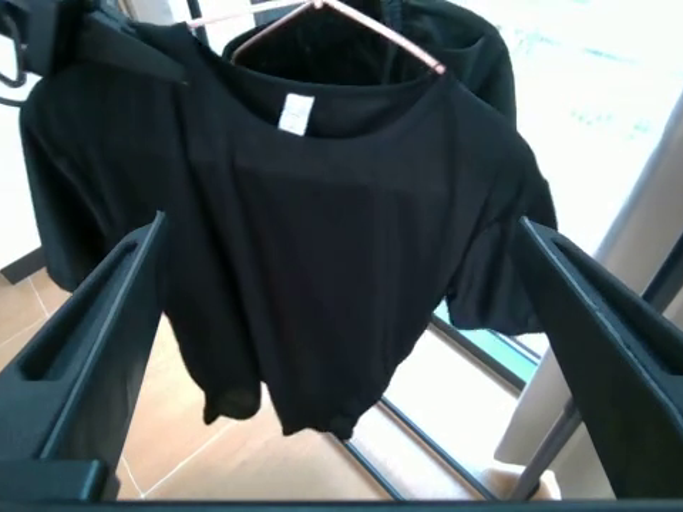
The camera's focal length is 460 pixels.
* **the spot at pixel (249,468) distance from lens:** 122 centimeters
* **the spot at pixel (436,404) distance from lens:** 133 centimeters
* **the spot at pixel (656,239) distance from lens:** 58 centimeters
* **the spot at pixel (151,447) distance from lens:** 126 centimeters
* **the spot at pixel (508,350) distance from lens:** 137 centimeters
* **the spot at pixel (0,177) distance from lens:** 155 centimeters
